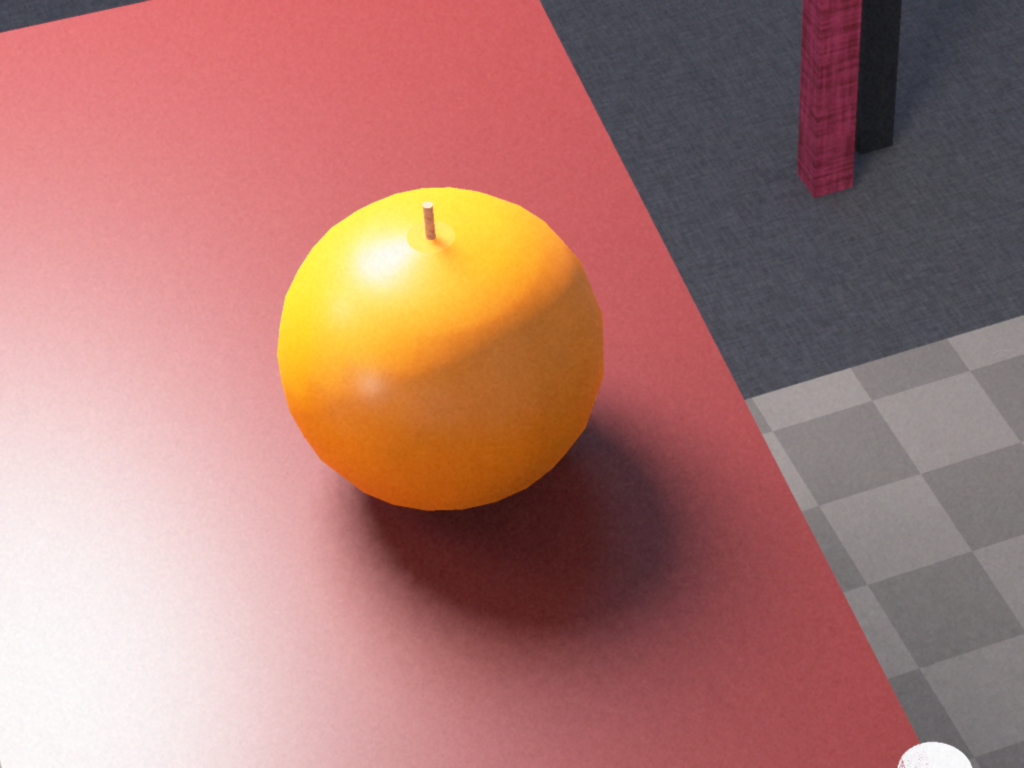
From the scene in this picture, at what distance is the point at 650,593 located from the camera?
65.9 centimetres

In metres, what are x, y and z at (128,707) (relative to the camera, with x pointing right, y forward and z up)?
(-0.092, 0.642, -0.078)

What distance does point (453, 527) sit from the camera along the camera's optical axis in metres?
0.68

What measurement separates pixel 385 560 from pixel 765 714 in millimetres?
105

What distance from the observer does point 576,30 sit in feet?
7.86

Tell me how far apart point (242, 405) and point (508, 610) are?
10.3 cm

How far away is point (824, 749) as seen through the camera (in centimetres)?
62.3

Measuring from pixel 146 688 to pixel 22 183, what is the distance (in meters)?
0.20

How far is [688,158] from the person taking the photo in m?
2.26

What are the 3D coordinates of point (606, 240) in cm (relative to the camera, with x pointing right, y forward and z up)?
(2.7, 75.2, 4.0)

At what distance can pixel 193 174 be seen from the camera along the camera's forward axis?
2.563 feet

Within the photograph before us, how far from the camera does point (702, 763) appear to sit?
622 millimetres

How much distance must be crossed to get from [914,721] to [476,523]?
388 millimetres

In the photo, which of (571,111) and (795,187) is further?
(795,187)

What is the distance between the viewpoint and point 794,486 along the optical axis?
3.634 ft

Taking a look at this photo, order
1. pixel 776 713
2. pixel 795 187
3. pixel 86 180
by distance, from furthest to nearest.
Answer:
pixel 795 187
pixel 86 180
pixel 776 713

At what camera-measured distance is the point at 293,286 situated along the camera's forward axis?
2.166 ft

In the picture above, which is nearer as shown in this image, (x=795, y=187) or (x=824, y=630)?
(x=824, y=630)

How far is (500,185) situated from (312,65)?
0.08m

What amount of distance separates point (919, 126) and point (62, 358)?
5.357 feet

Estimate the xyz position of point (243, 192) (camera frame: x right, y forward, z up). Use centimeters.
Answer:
(-7.8, 77.4, 5.5)

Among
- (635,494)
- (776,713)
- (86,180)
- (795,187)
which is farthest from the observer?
(795,187)
